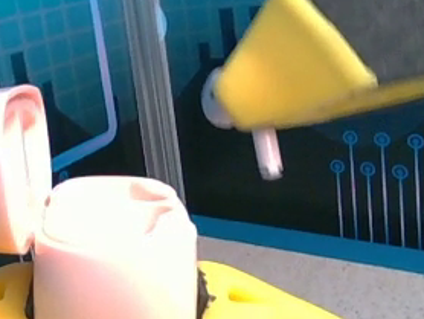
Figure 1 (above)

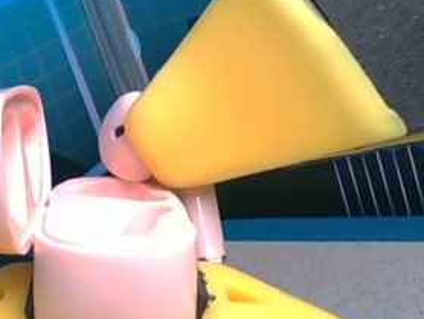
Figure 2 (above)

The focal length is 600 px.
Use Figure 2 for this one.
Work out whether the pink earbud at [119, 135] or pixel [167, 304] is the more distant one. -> The pink earbud at [119, 135].
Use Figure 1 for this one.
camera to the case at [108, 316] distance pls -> 2.7 inches.
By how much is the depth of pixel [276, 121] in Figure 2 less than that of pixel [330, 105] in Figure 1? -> 2.6 inches.
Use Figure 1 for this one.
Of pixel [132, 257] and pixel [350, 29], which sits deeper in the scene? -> Pixel [350, 29].
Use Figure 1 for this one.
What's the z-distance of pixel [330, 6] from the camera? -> 6.0 inches.
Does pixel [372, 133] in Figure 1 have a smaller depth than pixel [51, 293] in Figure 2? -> Nope.
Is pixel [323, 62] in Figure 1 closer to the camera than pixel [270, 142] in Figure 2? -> Nope.
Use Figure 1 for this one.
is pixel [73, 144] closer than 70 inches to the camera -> Yep.
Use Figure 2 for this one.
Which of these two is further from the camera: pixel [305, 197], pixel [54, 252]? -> Pixel [305, 197].
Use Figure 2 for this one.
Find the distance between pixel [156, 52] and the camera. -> 32.8 inches.
